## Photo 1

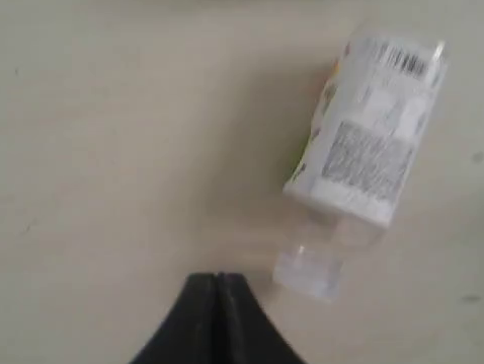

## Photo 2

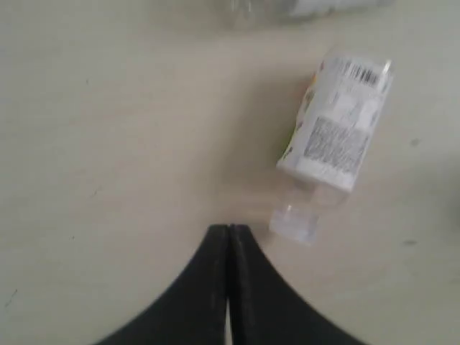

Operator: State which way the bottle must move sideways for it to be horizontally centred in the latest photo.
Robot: Left
